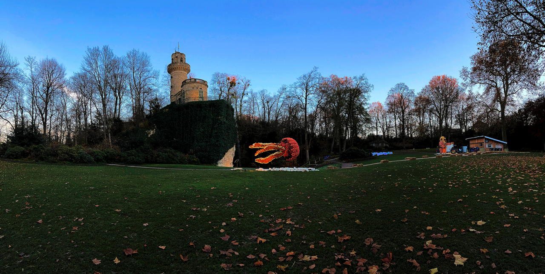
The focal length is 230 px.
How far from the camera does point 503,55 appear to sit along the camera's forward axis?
35.4ft

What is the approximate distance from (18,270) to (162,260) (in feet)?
6.34

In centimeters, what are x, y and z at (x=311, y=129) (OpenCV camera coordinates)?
(758, -155, 4538)

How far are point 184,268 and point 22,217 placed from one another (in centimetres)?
484

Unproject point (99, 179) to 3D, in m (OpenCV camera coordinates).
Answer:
(-8.12, 1.99, 10.84)

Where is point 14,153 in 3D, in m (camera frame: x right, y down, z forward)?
(-20.81, 1.36, 18.58)

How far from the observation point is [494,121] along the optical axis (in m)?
29.5

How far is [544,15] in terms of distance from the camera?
31.2ft

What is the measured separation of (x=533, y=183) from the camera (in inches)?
303

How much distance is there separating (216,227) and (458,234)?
15.8ft

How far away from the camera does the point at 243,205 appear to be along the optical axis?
273 inches

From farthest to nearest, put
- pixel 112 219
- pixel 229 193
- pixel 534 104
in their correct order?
pixel 534 104 > pixel 229 193 > pixel 112 219

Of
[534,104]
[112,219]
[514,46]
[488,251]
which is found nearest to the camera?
[488,251]

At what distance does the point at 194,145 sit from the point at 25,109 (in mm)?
27692

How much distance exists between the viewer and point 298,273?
11.3 ft

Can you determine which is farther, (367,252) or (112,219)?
(112,219)

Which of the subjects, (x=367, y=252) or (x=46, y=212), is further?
(x=46, y=212)

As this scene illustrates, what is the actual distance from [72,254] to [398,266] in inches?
208

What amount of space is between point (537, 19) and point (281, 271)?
1410cm

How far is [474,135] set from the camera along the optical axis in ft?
138

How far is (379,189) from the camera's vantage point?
8.51 m

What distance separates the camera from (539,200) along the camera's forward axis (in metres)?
5.88
